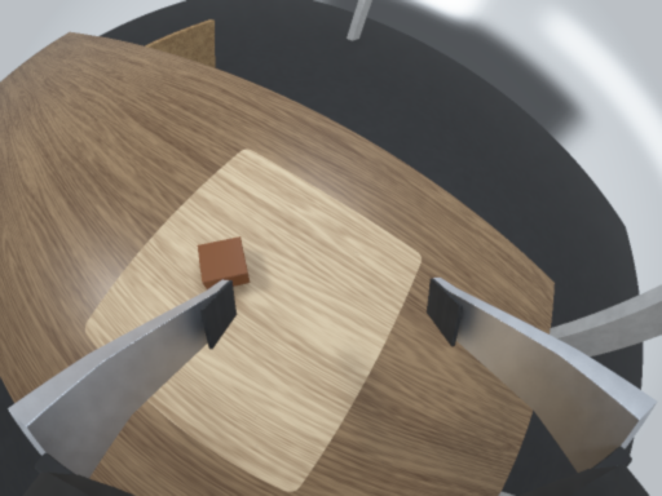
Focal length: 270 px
1. Estimate the camera's range to the block at (223, 262). [cm]
About 22.6 centimetres
2. What's the distance from my viewpoint to the point at (175, 193), in cm?
About 27.5 centimetres
3. Checking: how far is the point at (100, 109) from my camera right now, in cm?
About 30.7 centimetres
4. Between the point at (140, 136) and the block at (223, 262), how far is it, in cm?
About 26.9 centimetres
5. Next, the distance between the point at (238, 151) and the point at (568, 309). [cm]
About 234.9 centimetres
6. Measured from the camera, is the point at (140, 136) farther than the point at (516, 215)? Yes or no?
No
